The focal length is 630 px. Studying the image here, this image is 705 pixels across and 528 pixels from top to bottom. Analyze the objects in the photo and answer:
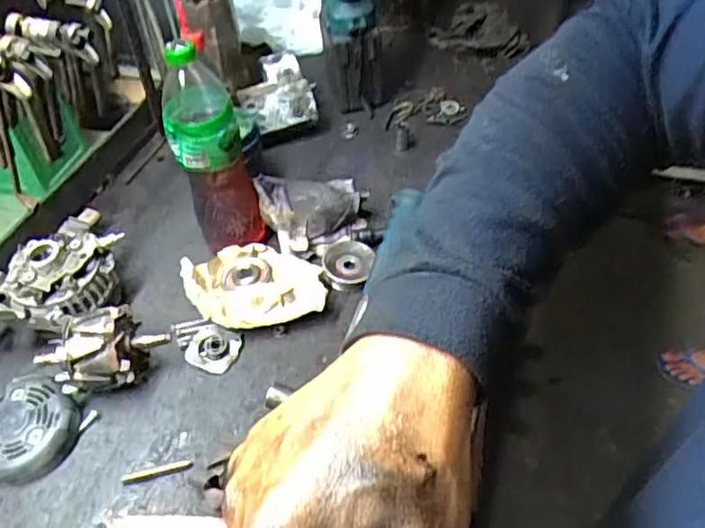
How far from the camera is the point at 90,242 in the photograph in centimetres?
68.2

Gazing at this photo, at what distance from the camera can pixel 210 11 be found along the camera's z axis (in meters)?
0.751

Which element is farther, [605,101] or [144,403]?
[144,403]

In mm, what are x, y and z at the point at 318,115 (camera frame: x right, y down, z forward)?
(-52, -229, 971)

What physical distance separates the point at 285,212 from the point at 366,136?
1.004 ft

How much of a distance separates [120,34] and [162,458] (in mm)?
522

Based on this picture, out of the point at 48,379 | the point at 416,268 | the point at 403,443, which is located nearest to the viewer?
the point at 403,443

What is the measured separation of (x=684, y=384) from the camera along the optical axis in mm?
1506

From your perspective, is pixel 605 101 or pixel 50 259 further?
pixel 50 259

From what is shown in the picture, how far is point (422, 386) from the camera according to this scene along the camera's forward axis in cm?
23.6

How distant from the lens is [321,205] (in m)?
0.804

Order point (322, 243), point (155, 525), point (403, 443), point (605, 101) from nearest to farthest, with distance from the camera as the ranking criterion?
point (403, 443) < point (605, 101) < point (155, 525) < point (322, 243)

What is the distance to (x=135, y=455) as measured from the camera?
621 millimetres

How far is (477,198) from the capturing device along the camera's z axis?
294mm

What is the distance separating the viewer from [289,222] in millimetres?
780

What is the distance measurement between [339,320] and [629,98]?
0.460 metres

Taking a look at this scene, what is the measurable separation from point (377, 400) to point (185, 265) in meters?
0.512

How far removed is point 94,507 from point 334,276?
1.152ft

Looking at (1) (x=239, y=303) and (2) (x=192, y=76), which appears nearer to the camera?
(2) (x=192, y=76)

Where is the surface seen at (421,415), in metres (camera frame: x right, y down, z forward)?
(0.025, 0.055, 0.230)

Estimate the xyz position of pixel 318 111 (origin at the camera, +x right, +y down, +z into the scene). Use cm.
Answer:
(-5.2, -23.3, 96.6)

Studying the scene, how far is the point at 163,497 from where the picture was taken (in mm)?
589

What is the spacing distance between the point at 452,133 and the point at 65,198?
0.587 metres
